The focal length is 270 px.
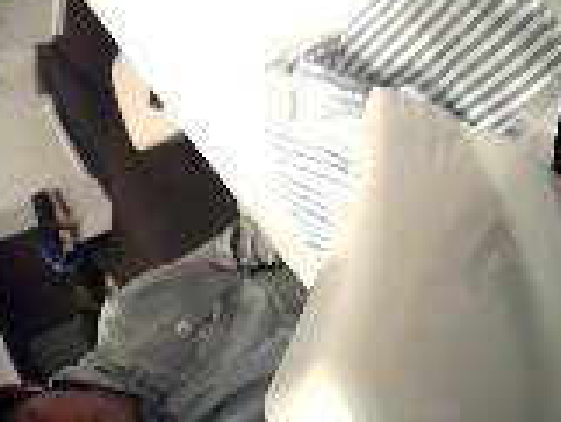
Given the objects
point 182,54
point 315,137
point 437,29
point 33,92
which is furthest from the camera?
point 33,92

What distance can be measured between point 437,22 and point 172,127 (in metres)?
0.954

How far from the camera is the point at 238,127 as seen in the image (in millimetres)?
349

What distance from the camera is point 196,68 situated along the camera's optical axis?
13.38 inches

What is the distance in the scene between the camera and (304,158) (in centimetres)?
25.3

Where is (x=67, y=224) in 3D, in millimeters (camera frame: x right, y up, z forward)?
(-2109, -236, 2226)

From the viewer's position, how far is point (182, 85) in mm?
375

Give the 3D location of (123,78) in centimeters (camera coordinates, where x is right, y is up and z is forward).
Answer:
(-70.2, 58.7, 98.5)

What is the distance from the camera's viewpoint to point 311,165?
249 millimetres

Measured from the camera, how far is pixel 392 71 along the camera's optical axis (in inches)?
7.44

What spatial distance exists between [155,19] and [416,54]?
401mm

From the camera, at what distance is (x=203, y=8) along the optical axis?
0.282 meters

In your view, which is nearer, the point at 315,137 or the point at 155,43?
the point at 315,137

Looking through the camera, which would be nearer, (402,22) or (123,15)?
(402,22)

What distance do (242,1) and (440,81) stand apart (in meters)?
0.235

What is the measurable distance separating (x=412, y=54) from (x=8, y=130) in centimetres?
429.3

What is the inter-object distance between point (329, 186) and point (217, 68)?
0.223 metres

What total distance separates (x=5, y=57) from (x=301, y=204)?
163.38 inches

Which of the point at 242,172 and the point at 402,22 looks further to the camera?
the point at 242,172

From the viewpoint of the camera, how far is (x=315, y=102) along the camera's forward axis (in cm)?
20.3

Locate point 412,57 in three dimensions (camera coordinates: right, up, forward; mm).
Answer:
(105, 109, 175)

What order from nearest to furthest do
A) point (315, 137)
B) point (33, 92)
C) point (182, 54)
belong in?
1. point (315, 137)
2. point (182, 54)
3. point (33, 92)

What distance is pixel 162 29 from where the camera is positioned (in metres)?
0.340
